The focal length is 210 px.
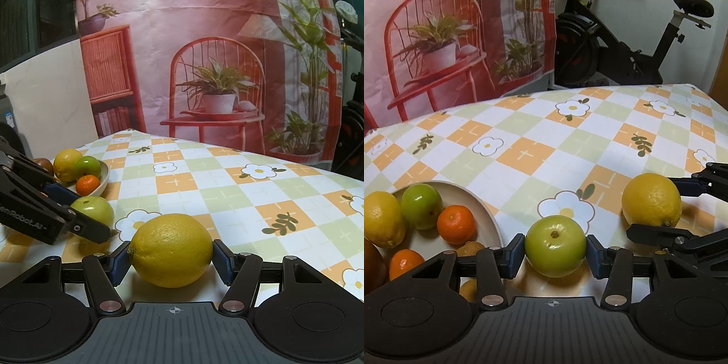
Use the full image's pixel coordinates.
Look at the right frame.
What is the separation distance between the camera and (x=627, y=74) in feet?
3.389

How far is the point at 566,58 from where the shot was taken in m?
1.157

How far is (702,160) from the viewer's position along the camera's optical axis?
24.8 cm

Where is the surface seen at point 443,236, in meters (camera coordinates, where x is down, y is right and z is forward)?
(0.049, -0.093, 0.169)

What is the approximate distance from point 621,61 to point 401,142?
114.7 cm

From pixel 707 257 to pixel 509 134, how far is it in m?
0.278

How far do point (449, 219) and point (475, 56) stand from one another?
0.799 m

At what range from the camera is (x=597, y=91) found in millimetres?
381

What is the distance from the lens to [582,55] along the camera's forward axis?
3.599 feet

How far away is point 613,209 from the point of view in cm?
20.8

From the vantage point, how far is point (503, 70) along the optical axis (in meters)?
0.873

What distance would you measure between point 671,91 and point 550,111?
31.4 cm

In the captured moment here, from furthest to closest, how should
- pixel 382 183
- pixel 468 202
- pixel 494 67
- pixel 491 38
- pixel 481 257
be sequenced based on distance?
pixel 494 67
pixel 491 38
pixel 382 183
pixel 468 202
pixel 481 257

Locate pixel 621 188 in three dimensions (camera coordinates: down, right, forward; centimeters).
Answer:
(0.8, 8.5, 22.4)

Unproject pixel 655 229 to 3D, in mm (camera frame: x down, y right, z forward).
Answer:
(36, 83, 142)

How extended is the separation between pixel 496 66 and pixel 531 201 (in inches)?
33.42

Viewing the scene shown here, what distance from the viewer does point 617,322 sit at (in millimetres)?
48

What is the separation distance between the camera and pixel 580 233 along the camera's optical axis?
0.465ft

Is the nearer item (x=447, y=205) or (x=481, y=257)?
(x=481, y=257)

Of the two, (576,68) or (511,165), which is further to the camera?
(576,68)

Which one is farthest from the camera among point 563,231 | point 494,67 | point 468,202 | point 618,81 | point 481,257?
point 618,81

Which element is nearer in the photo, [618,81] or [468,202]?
[468,202]

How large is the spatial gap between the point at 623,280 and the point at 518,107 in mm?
333
